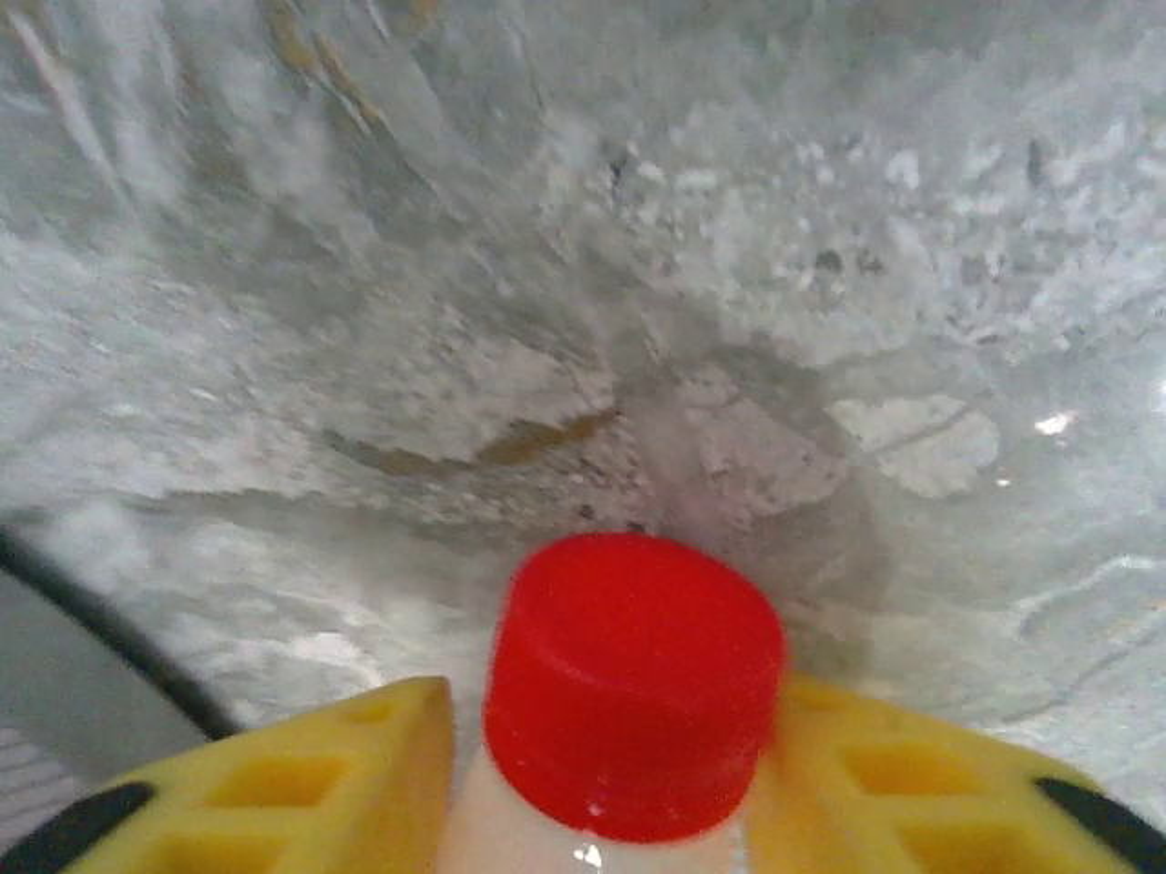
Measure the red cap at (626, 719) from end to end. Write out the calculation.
Actual size ≈ 3.3 cm
Edge pixels: (605, 835), (661, 540)
Size in the image = √((661 − 605)² + (835 − 540)²) = 300 px
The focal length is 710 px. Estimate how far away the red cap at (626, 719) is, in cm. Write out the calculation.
Depth = focal length × actual size ÷ size in the image = 710 × 3.3 ÷ 300 = 7.8 cm
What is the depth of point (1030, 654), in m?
0.083
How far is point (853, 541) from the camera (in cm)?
8.2
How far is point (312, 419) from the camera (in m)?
0.093
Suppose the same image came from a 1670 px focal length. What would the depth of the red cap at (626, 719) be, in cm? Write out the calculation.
Depth = focal length × actual size ÷ size in the image = 1670 × 3.3 ÷ 300 = 18.4 cm
